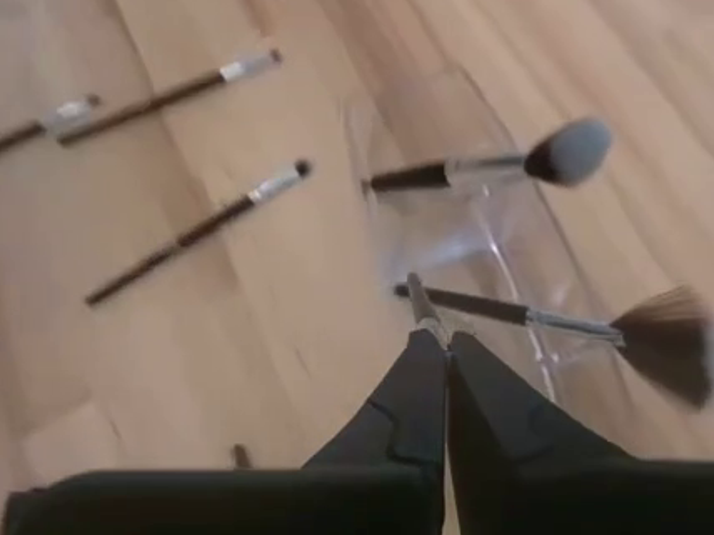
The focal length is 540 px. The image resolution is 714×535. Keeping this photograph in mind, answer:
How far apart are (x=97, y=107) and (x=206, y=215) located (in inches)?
4.06

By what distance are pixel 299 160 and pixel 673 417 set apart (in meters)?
0.232

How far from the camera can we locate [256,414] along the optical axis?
27.4 centimetres

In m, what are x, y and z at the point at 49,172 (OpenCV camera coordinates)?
(-0.180, -0.056, 0.327)

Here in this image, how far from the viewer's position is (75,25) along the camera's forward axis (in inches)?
13.92

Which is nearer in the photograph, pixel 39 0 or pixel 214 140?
pixel 214 140

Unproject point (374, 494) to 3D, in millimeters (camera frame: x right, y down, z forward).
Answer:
(1, 15, 35)

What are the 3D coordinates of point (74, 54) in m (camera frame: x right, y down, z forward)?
(-0.176, -0.134, 0.348)

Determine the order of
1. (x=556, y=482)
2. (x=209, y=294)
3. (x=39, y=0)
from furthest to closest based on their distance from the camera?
1. (x=39, y=0)
2. (x=209, y=294)
3. (x=556, y=482)

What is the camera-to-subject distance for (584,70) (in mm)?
299

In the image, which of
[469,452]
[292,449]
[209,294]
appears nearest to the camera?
[469,452]

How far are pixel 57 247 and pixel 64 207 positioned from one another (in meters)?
0.024

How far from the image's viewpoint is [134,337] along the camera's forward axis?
0.963 feet

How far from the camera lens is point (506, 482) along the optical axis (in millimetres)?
65

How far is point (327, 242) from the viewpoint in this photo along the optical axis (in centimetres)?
29.3

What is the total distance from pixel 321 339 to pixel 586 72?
0.210 metres

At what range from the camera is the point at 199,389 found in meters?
0.282

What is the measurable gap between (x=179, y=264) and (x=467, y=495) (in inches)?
9.79

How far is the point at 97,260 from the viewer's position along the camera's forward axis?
0.308 metres

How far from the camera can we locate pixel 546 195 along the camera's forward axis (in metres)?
0.284

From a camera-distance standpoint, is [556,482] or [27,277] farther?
[27,277]

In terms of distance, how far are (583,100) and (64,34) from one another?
32.2 centimetres
